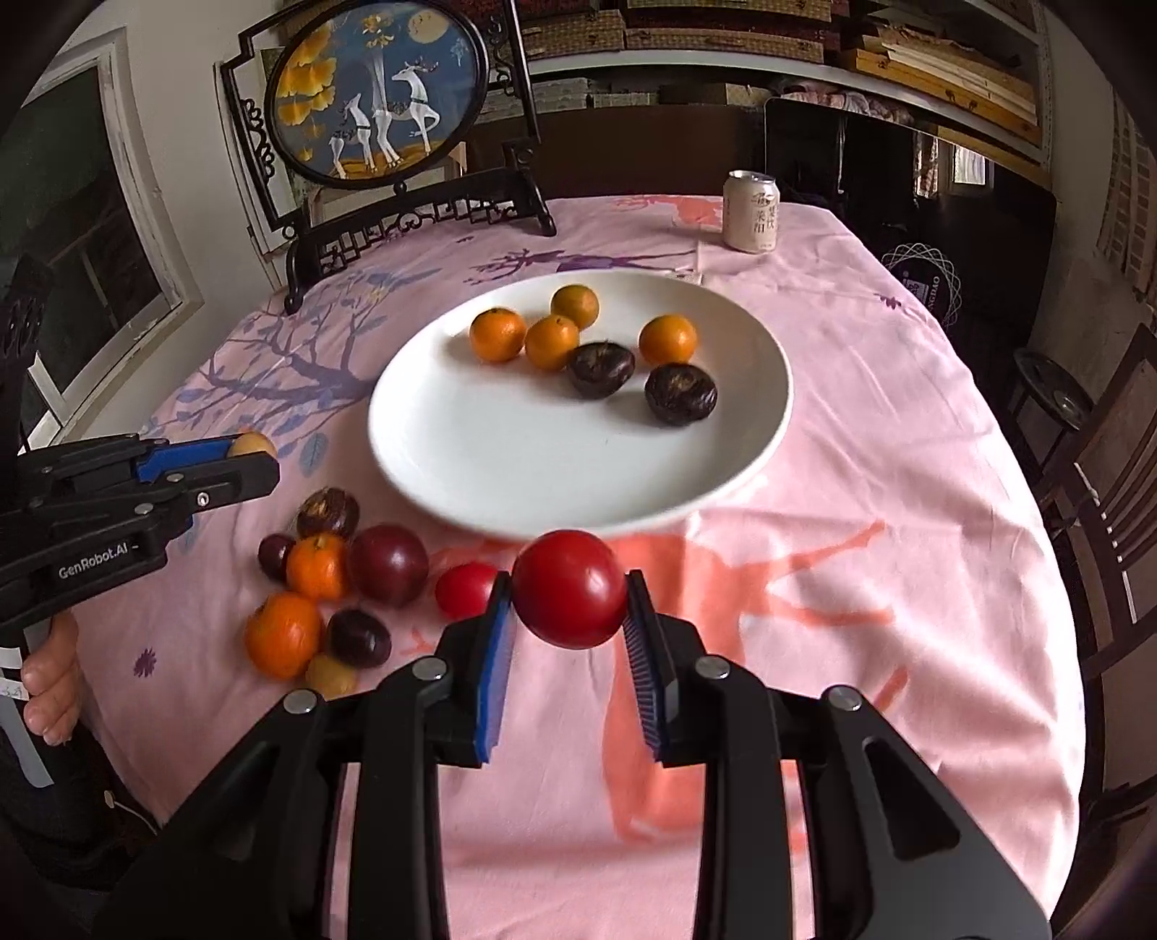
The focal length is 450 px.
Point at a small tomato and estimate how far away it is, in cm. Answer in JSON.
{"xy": [467, 588], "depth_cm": 17.8}
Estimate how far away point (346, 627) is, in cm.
16.6
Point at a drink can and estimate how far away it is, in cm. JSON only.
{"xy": [750, 210], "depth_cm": 39.0}
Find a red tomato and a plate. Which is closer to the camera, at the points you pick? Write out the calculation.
Red tomato: pixel (570, 599), depth ~ 10.3 cm
Plate: pixel (507, 492), depth ~ 23.0 cm
Compare the depths: 10.3 < 23.0
Answer: red tomato
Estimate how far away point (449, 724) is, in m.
0.069
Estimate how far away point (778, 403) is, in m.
0.215
